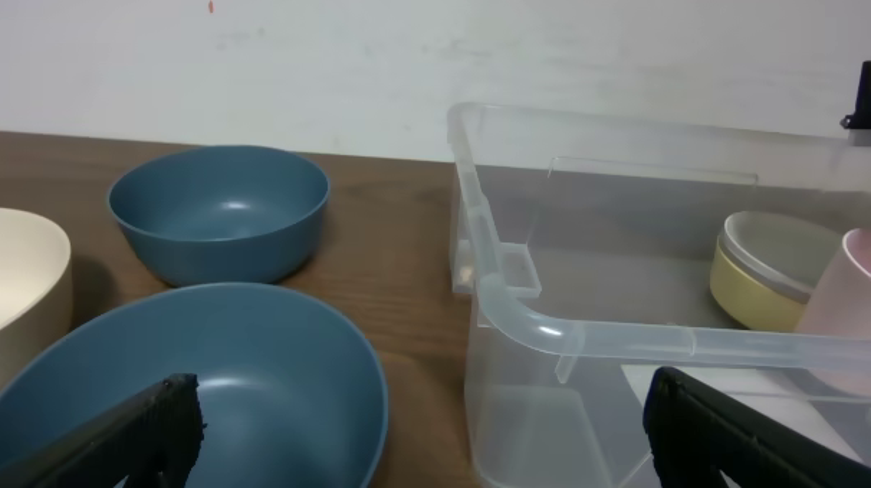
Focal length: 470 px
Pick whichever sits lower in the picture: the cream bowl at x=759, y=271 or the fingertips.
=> The fingertips
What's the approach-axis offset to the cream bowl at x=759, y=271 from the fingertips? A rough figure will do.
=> 0.22 m
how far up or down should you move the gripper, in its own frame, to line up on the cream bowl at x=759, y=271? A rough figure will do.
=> Down 0.10 m
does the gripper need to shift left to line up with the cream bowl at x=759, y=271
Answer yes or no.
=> No
